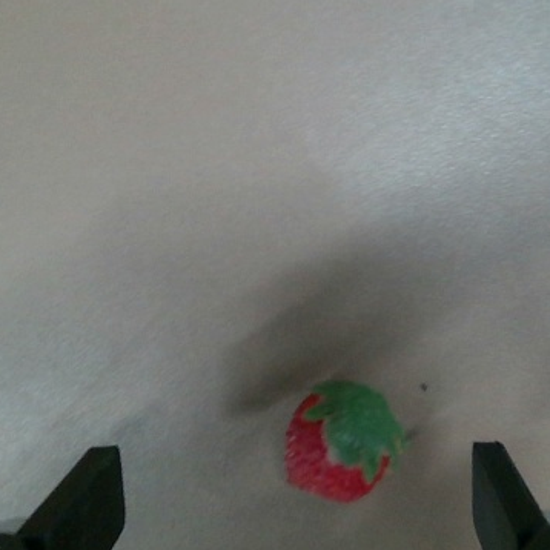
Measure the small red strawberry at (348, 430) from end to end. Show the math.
True span ~ 3.2 cm
Edge pixels: (321, 495), (367, 388)
Span in the image = sqrt((367 - 321)**2 + (495 - 388)**2) = 116 px
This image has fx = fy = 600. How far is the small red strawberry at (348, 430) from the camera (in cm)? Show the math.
Distance = focal length * true span / span in the image = 600 * 3.2 / 116 = 16.6 cm
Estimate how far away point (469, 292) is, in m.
0.179
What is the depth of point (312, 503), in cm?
18.5
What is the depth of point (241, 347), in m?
0.183
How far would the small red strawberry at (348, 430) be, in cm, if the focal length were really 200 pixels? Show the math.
Distance = focal length * true span / span in the image = 200 * 3.2 / 116 = 5.5 cm
